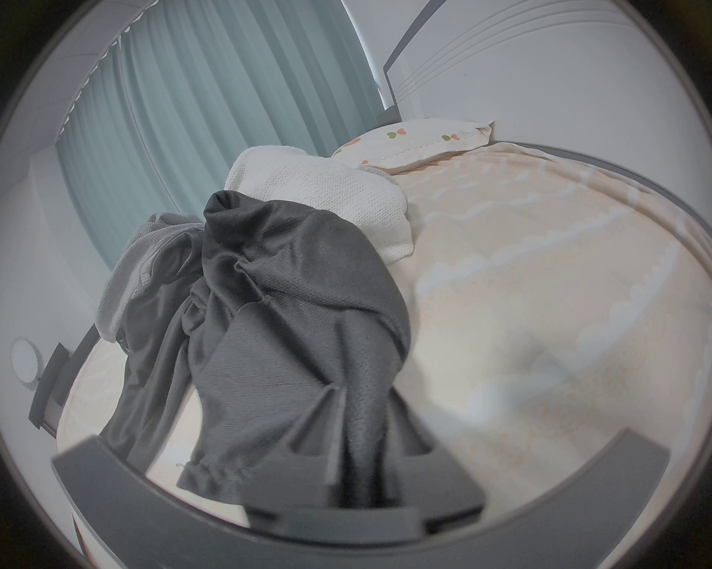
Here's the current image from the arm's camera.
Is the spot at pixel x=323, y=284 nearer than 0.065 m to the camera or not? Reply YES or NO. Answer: NO
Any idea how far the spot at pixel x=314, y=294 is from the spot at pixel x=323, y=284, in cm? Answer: 0.7
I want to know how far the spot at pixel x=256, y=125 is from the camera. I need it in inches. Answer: 37.1
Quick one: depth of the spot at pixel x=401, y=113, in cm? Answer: 73.0
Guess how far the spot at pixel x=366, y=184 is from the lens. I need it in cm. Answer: 13.8
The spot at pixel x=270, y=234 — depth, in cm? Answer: 12.1
